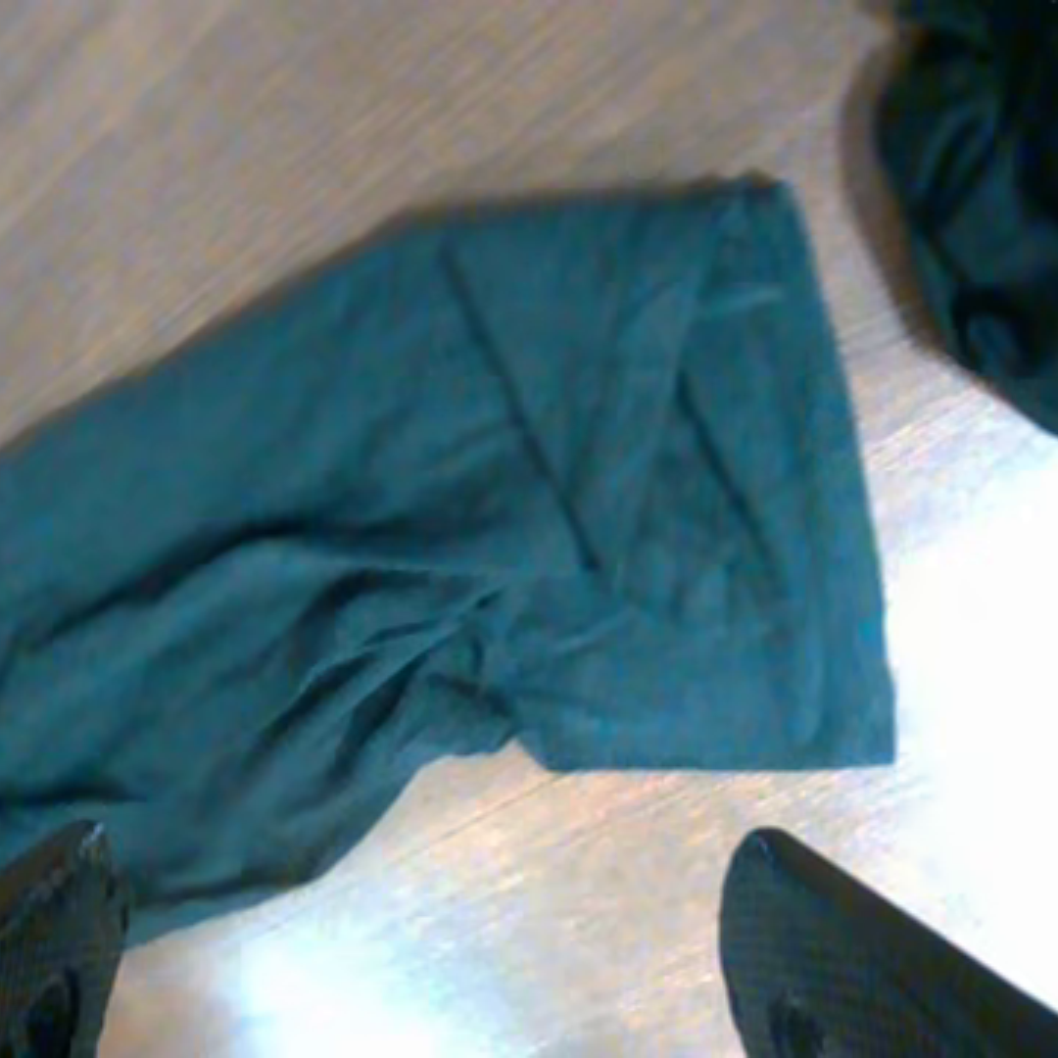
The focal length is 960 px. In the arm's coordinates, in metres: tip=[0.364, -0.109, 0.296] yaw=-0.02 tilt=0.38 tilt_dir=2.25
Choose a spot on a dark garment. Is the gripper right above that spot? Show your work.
Dark garment: at (459, 518)
Going straight down, the gripper lands at: (613, 516)
Offset right in the image ≈ -0.062 m
Offset up in the image ≈ -0.003 m
Image right, in the arm's axes = (cos(yaw), sin(yaw)) = (cos(-0.02), sin(-0.02)) = (1.000, -0.020)
Image up, in the arm's axes = (-sin(yaw), cos(yaw)) = (0.020, 1.000)
Move = offset right * image right + offset up * image up = -0.062 * (1.000, -0.020) + (-0.003) * (0.020, 1.000) = (-0.062, -0.002) m
Target = tip + move = (0.364, -0.109) + (-0.062, -0.002) = (0.302, -0.111) m
Distance to move = sqrt((-0.062)^2 + (-0.002)^2) = 0.062 m
Lined up (within 0.02 m)? 0.062 >= 0.02, so no
